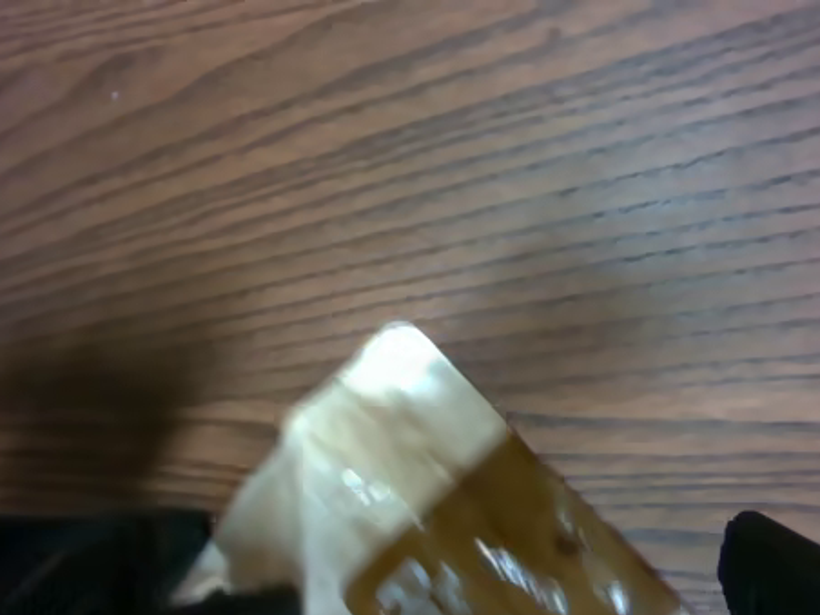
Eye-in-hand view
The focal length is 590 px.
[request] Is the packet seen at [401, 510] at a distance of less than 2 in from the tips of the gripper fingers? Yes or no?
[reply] No
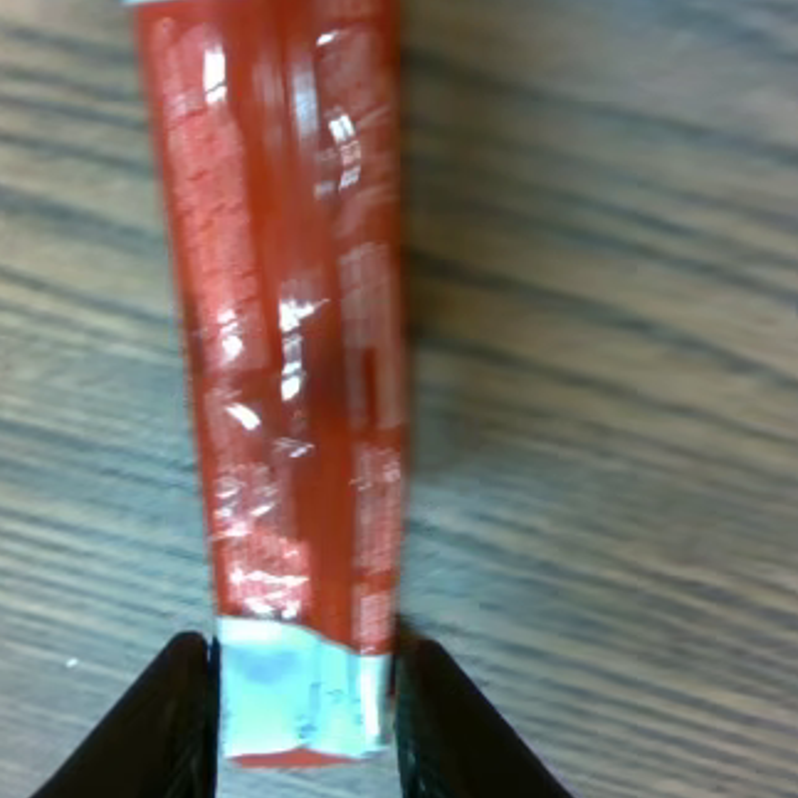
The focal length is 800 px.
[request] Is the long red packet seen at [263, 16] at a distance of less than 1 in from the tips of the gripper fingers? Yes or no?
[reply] No
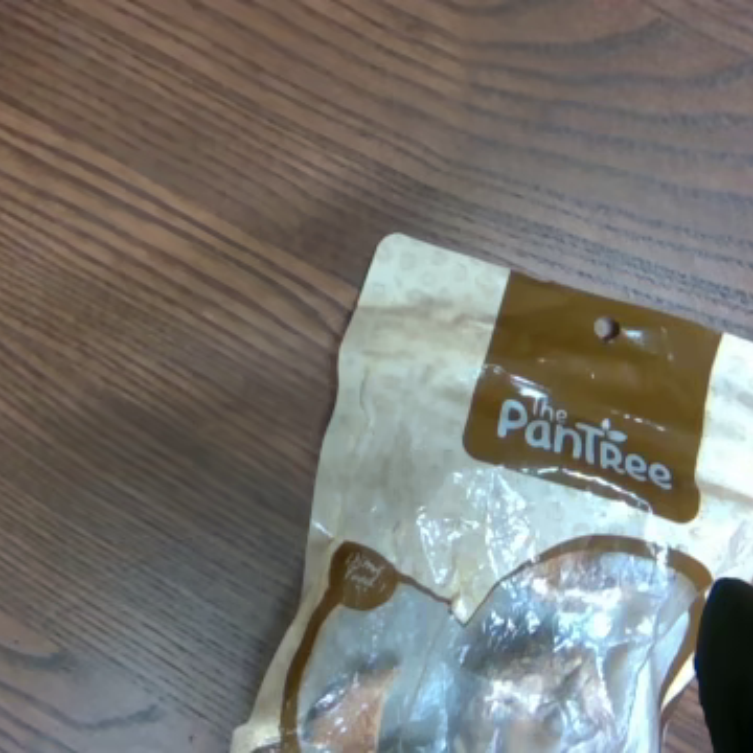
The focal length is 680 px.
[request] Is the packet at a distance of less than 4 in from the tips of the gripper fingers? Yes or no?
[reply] No
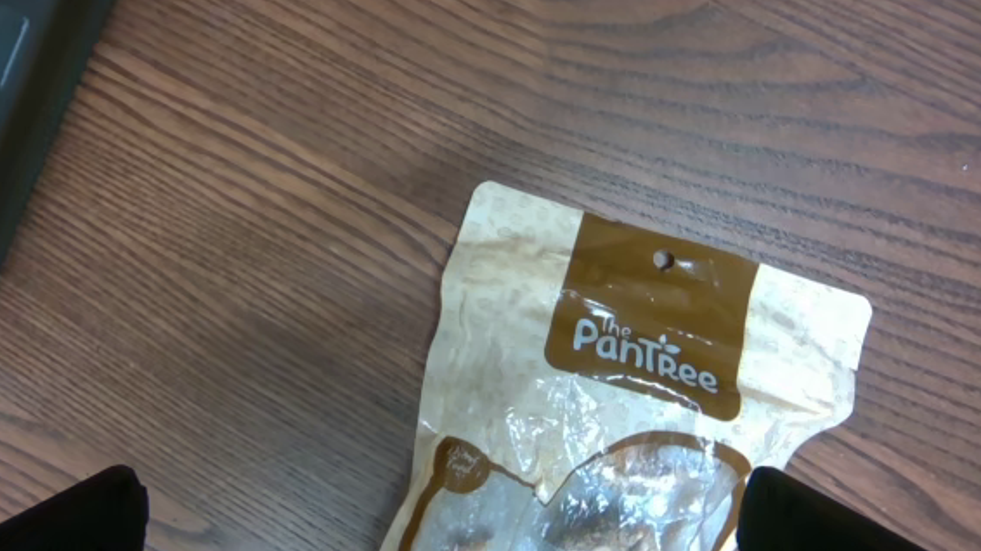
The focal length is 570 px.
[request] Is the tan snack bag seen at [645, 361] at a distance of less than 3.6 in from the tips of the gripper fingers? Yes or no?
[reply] No
